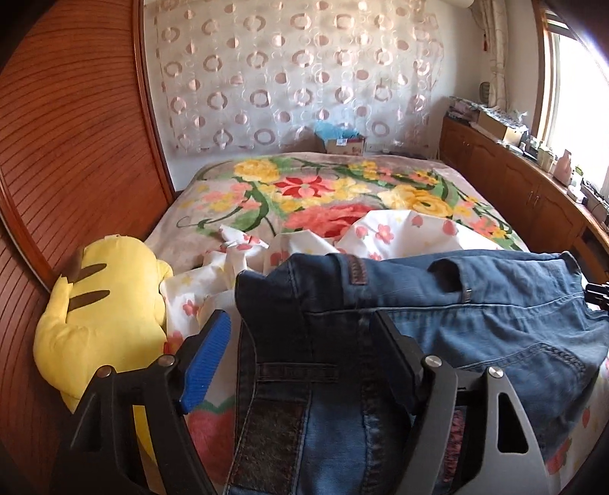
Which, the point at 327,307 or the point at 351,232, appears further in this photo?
the point at 351,232

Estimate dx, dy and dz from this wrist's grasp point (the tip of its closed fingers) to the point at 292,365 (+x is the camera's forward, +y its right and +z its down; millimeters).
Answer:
(10, -4, 35)

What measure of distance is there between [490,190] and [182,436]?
76.79 inches

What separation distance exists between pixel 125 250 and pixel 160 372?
427 millimetres

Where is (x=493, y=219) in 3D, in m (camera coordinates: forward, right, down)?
(0.779, 0.870, -0.164)

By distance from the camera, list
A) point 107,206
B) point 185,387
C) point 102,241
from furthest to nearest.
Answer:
point 107,206, point 102,241, point 185,387

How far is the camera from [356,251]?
543 mm

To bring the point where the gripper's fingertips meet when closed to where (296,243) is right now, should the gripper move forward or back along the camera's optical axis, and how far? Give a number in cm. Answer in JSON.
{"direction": "forward", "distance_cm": 34.9}

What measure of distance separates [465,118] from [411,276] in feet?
6.86

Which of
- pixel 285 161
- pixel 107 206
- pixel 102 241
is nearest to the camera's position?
pixel 102 241

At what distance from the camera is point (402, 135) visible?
1.66m

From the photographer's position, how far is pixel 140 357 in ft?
0.91

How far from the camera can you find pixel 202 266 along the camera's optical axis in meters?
0.50

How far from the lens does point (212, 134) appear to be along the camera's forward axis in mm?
1590

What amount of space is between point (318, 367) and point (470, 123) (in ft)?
6.89

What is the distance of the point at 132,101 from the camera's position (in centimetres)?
55.0

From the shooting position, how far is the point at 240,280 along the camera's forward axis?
14.1 centimetres

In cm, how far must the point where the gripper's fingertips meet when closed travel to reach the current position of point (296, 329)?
1.2

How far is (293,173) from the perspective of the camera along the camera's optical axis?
3.329 ft

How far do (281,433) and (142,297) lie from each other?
0.36 m

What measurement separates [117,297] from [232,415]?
310mm

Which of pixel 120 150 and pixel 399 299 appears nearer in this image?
pixel 399 299

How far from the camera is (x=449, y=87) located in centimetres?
133.3

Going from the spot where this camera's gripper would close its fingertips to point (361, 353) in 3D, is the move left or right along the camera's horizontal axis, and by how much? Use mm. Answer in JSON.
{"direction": "right", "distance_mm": 39}

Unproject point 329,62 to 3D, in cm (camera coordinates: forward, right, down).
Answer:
(128.9, 22.6, -141.8)

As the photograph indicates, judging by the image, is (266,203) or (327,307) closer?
(327,307)

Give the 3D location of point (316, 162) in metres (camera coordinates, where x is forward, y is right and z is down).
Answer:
(1.094, 0.087, -0.458)
